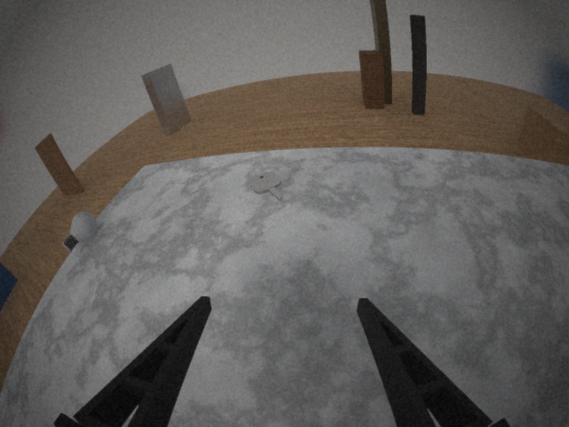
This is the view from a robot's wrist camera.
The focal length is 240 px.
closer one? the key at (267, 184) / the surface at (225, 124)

the key at (267, 184)

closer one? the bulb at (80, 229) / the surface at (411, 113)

the bulb at (80, 229)

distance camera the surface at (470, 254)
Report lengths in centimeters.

approx. 12.3cm

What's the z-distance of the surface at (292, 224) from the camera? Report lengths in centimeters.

approx. 17.8cm

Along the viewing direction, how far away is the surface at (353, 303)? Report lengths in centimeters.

approx. 12.3cm

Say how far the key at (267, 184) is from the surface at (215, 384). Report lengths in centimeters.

approx. 16.9cm

